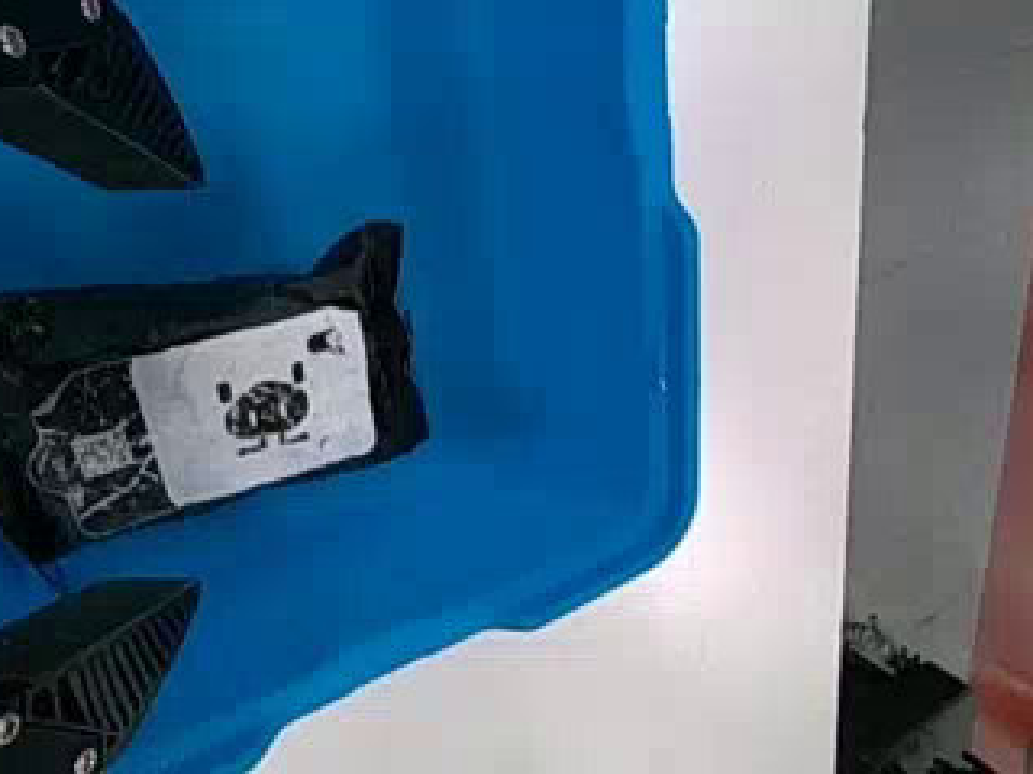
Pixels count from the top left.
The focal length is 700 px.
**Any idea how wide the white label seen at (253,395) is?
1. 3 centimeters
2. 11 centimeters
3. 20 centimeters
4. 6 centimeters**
4

